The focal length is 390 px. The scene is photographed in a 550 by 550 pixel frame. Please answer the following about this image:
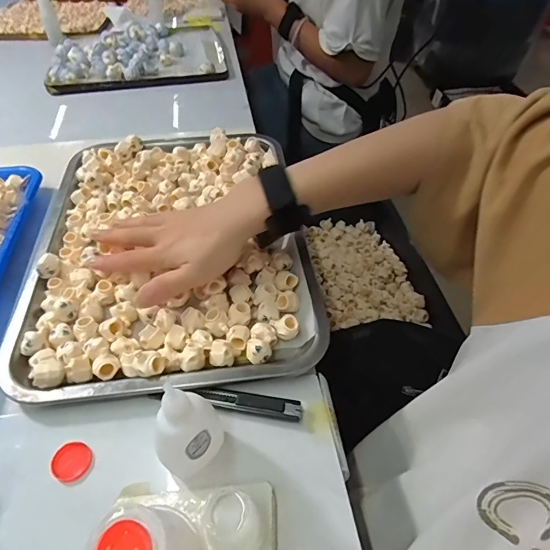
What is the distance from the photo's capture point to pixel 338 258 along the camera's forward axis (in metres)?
0.671

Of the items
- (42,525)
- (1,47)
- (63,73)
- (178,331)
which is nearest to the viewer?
(42,525)

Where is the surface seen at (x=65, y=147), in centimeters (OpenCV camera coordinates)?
(-29.7, -18.1, 55.4)

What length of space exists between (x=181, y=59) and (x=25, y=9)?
41.2 centimetres

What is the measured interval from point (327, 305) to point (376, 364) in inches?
6.06

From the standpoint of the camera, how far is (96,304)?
13.38 inches

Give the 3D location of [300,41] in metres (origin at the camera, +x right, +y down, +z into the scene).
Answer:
(0.052, -0.480, 0.824)

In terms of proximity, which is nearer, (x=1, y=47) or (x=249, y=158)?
(x=249, y=158)

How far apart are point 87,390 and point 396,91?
3.208 ft

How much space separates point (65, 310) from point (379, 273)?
1.554 feet

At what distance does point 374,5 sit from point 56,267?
0.704 meters

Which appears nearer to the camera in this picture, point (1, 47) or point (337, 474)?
point (337, 474)

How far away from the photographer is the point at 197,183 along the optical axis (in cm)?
45.0

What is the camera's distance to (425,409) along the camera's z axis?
12.98 inches

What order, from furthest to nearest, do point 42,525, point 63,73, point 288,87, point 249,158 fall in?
point 288,87
point 63,73
point 249,158
point 42,525

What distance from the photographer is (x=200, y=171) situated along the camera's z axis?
18.61 inches

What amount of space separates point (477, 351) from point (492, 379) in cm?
3.4

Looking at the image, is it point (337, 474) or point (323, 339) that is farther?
point (323, 339)

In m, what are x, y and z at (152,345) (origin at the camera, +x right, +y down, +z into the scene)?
(-0.100, 0.058, 0.317)

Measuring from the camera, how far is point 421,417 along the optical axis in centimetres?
32.8

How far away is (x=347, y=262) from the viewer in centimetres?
66.4

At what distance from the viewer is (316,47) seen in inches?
31.98

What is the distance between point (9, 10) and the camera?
31.99 inches
